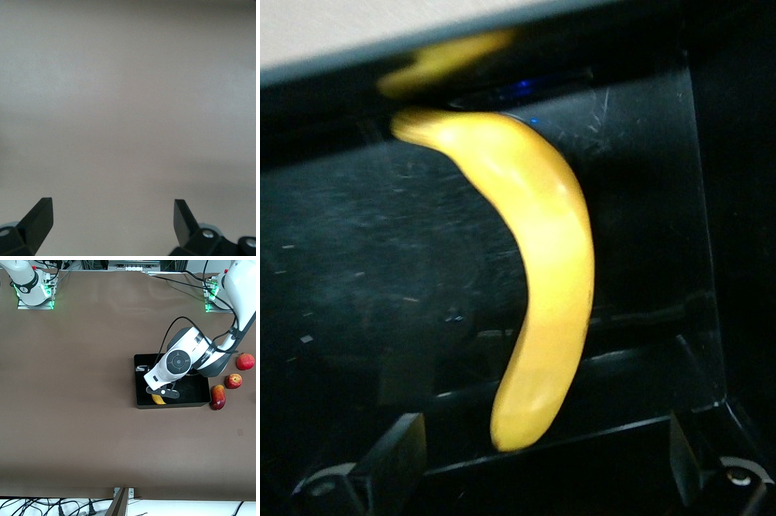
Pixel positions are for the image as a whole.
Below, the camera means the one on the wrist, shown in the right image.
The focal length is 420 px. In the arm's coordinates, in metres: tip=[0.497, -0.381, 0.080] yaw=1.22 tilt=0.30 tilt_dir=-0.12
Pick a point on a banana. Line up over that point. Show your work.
Banana: pixel (547, 291)
Spot straight below the gripper: (548, 354)
Offset right in the image ≈ 0.001 m
Offset up in the image ≈ 0.035 m
Image right, in the arm's axes = (cos(yaw), sin(yaw)) = (cos(1.22), sin(1.22)) = (0.344, 0.939)
Image up, in the arm's axes = (-sin(yaw), cos(yaw)) = (-0.939, 0.344)
Move = offset right × image right + offset up × image up = 0.001 × (0.344, 0.939) + 0.035 × (-0.939, 0.344) = (-0.033, 0.013) m
Goal = tip + move = (0.497, -0.381) + (-0.033, 0.013) = (0.464, -0.368) m
Length of the move = √((-0.033)² + 0.013²) = 0.035 m
Lined up before moving (within 0.02 m)? 0.035 ≥ 0.02, so no
